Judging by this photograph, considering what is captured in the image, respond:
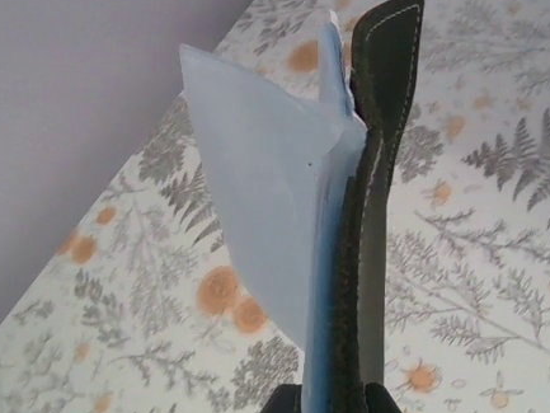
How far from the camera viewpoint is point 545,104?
38.0 centimetres

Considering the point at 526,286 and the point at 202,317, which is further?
the point at 202,317

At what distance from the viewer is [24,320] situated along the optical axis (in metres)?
0.542

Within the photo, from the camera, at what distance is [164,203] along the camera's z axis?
20.72 inches

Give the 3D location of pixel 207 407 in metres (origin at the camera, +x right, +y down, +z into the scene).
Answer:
(-0.048, 0.147, 0.400)

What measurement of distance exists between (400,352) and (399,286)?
1.81 inches

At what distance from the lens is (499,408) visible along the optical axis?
0.304m

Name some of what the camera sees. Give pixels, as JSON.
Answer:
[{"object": "wallet", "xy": [376, 140]}]

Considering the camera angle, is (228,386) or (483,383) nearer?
(483,383)

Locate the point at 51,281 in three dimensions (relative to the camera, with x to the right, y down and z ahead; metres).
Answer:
(-0.216, 0.073, 0.552)

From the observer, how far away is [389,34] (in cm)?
13.5

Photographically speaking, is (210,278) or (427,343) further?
(210,278)

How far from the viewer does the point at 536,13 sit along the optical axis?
421 mm

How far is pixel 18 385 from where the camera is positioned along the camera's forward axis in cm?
50.6

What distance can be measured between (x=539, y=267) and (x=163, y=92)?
44.5 centimetres

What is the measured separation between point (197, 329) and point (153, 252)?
0.098 m

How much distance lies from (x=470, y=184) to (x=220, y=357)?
225mm

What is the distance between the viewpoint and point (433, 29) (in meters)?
0.465
